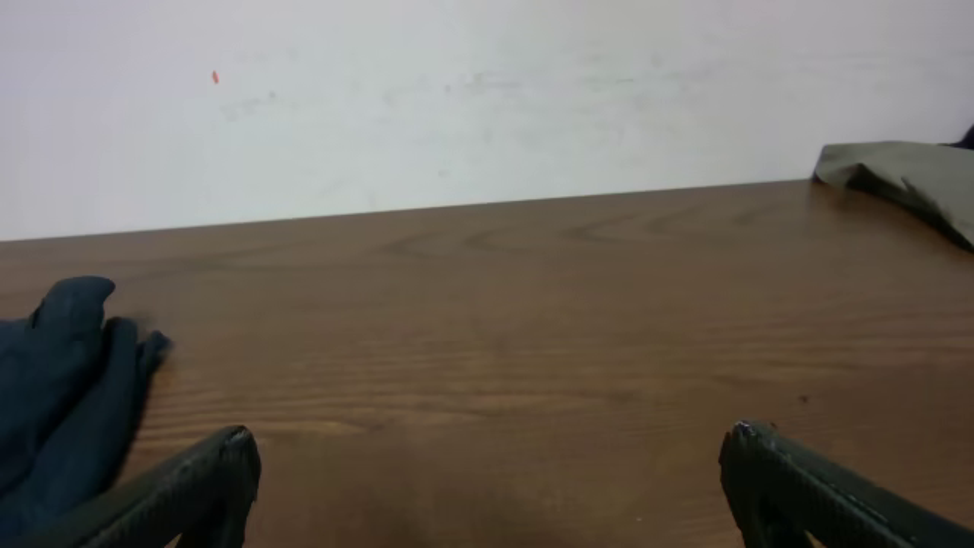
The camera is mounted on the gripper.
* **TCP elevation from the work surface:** 17.0 centimetres.
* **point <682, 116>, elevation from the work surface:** 9.5 centimetres.
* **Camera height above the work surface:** 24.9 centimetres.
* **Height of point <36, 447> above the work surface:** 2.2 centimetres.
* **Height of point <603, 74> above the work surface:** 14.7 centimetres.
